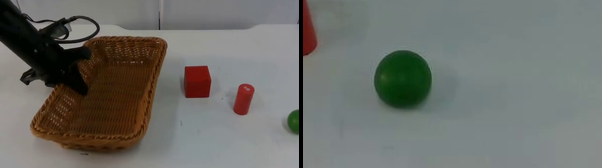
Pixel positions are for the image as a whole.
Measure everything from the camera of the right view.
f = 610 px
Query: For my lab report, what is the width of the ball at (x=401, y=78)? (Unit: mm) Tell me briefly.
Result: A grasp on the ball at (x=401, y=78) requires a jaw opening of about 43 millimeters.
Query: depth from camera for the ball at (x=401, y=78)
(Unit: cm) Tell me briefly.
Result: From the viewpoint of this photo, the ball at (x=401, y=78) is 45.6 centimeters away.
